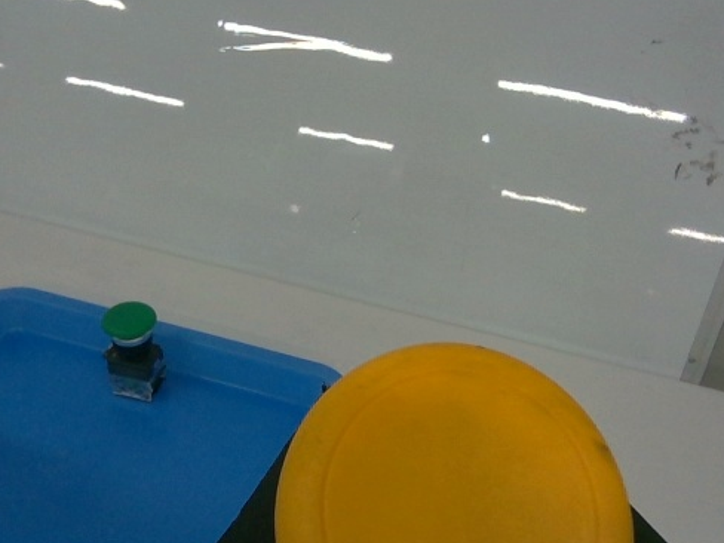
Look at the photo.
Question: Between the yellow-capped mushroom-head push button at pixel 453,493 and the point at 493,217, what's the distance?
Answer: About 54.0cm

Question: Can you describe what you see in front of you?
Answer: A large orange-yellow rounded button cap is close to the camera, with a blue tray to its left holding a small green-capped button with a dark body. The tray is on a pale, off-white surface. Behind it is a glossy grey panel with bright streaks of reflected light and a few dark smudges.

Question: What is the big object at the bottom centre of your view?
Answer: It is a push button with a rounded orange-yellow mushroom-style cap.

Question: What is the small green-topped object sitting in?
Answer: A blue tray.

